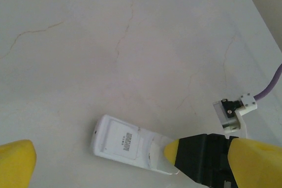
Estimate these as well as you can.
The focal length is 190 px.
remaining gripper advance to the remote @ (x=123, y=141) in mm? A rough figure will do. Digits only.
145
